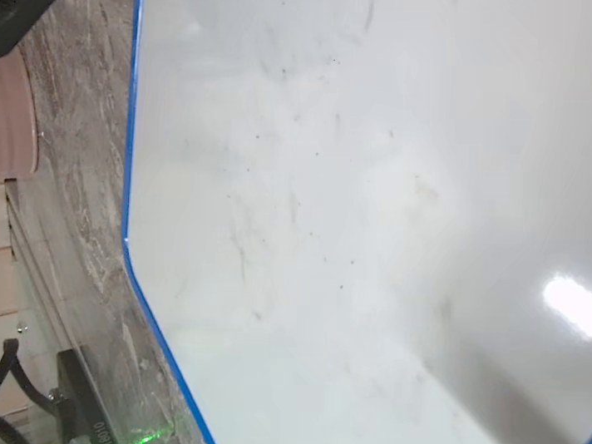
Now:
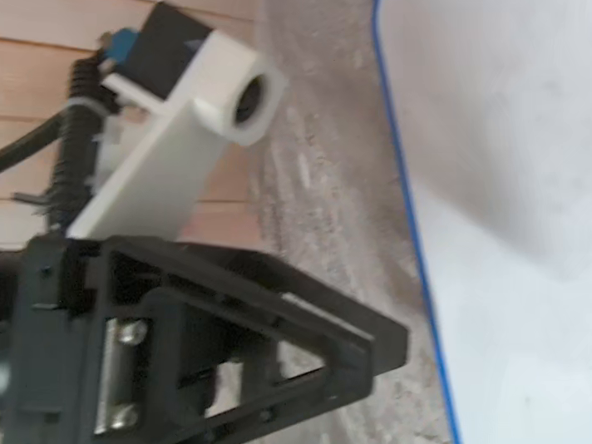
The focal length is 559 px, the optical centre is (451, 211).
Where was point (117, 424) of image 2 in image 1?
moved
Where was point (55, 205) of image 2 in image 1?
moved
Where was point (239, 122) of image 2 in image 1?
moved
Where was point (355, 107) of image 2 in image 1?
out of view
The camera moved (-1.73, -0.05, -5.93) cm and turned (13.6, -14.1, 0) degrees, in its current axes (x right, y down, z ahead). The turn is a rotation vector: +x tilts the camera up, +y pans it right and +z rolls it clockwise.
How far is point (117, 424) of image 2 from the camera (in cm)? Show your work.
In image 1: it moved, so can't triangulate
Depth ≈ 13.7 cm
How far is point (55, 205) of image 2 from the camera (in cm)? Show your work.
In image 1: it moved, so can't triangulate
Depth ≈ 16.2 cm
